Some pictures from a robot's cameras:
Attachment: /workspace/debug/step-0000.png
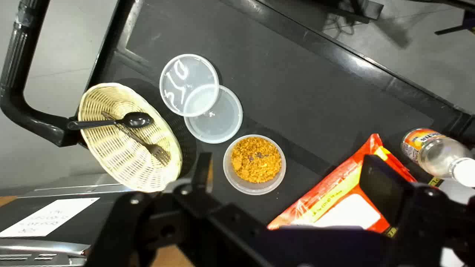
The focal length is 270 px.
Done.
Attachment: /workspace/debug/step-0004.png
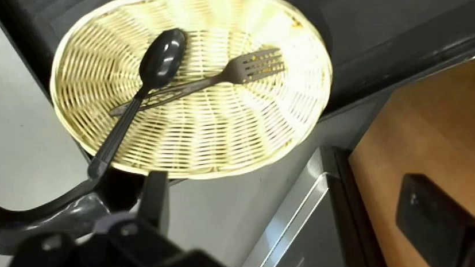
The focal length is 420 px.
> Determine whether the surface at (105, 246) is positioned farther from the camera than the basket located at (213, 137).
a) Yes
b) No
b
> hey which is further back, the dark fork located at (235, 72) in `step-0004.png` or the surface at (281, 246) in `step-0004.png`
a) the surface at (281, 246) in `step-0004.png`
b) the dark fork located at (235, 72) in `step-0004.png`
a
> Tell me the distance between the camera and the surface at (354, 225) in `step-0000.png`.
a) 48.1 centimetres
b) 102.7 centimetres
a
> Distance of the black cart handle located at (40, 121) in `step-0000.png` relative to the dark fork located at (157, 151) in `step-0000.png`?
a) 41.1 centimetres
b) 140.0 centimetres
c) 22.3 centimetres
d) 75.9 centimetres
c
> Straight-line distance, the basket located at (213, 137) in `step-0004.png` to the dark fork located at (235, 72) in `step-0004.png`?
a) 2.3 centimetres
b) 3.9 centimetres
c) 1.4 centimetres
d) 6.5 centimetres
d
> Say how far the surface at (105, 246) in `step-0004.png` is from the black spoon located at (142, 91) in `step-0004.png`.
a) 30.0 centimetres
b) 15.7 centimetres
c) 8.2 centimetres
a
